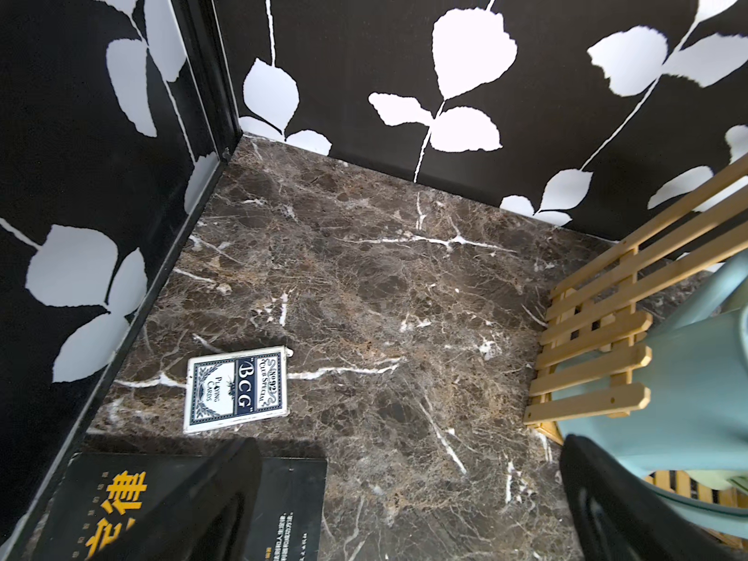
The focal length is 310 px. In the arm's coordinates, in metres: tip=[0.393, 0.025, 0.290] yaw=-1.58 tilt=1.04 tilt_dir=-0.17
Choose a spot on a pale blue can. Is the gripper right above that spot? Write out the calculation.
Pale blue can: pixel (696, 389)
Where the gripper would land: (339, 469)
Error right in the image ~ 0.261 m
Error up in the image ~ 0.047 m
Image right, in the arm's axes = (cos(yaw), sin(yaw)) = (cos(-1.58), sin(-1.58)) = (-0.009, -1.000)
Image up, in the arm's axes = (-sin(yaw), cos(yaw)) = (1.000, -0.009)
Move = error right * image right + error up * image up = 0.261 * (-0.009, -1.000) + 0.047 * (1.000, -0.009) = (0.045, -0.261) m
New position = tip + move = (0.393, 0.025) + (0.045, -0.261) = (0.438, -0.236) m
Distance to move = sqrt(0.045**2 + (-0.261)**2) = 0.265 m
Lined up (within 0.02 m)? 0.265 >= 0.02, so no
